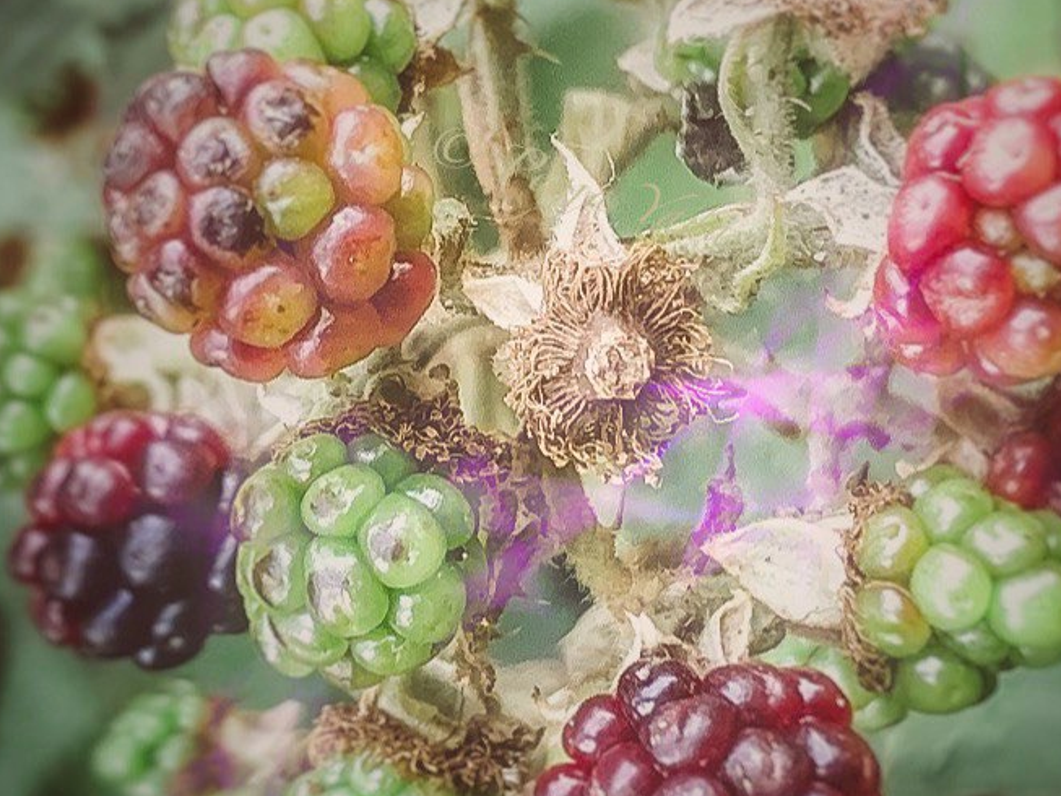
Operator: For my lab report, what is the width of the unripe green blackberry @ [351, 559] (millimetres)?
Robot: About 13 millimeters.
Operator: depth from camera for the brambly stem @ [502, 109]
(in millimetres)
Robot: About 97 millimeters.
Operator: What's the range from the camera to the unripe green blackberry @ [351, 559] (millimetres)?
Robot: About 92 millimeters.
